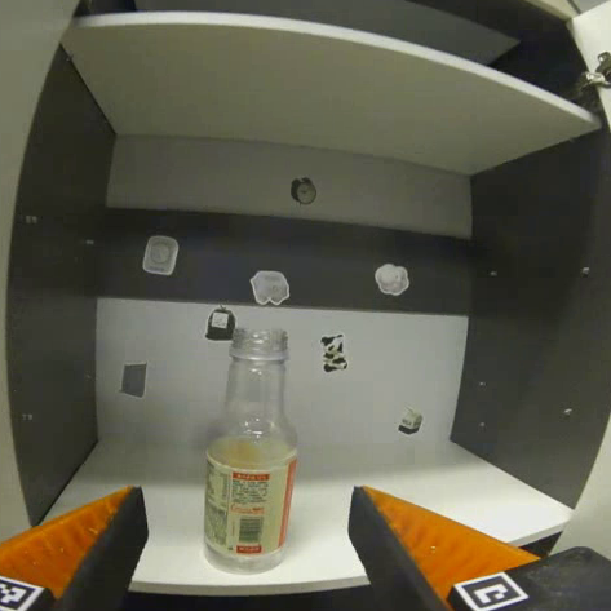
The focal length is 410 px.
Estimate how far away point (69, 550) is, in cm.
9.7
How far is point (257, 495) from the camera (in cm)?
23.4
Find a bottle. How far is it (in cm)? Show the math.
Pixel: (252, 435)
Edges: (207, 449), (296, 451)
Size in pixels = sqrt((296 - 207)**2 + (451 - 449)**2) = 89 px
Physical size ~ 5.5 cm
Depth = focal length * physical size / size in pixels = 410 * 5.5 / 89 = 25.3 cm
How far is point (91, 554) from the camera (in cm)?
9.8
